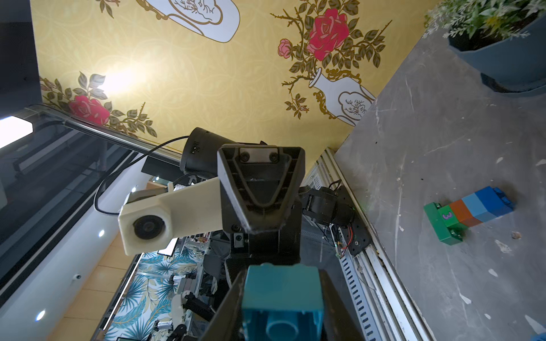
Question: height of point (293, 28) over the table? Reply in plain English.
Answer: It's 12.4 inches up.

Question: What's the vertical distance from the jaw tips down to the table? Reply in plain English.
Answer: The drop is 14.3 inches.

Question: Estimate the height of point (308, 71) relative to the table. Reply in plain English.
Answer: Its height is 8.5 inches.

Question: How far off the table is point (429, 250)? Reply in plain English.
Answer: It's 0.0 inches up.

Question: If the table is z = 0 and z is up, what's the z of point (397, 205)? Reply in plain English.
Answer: Its height is 0.0 inches.

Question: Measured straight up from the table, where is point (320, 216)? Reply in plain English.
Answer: Its height is 4.6 inches.

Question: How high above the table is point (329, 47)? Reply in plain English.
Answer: Its height is 7.7 inches.

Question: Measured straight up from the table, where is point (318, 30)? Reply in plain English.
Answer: Its height is 9.8 inches.

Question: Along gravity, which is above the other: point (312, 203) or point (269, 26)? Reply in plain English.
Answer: It's point (269, 26).

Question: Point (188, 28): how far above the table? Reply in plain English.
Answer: It's 22.4 inches up.

